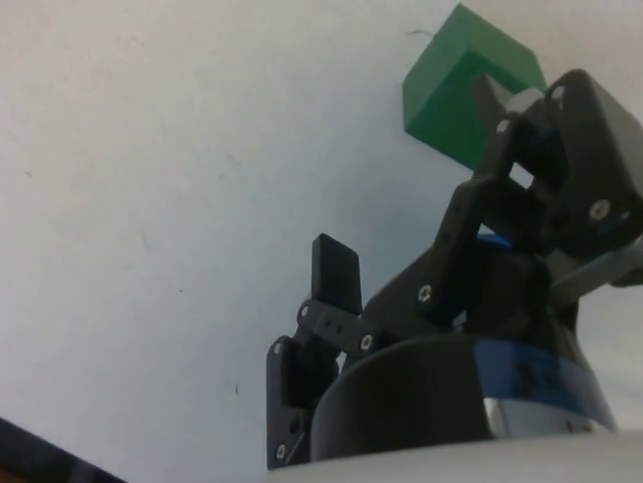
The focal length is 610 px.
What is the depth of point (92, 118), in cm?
36.0
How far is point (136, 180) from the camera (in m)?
0.389
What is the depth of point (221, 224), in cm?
40.9
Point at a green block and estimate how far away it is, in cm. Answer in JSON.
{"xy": [458, 87], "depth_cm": 27.4}
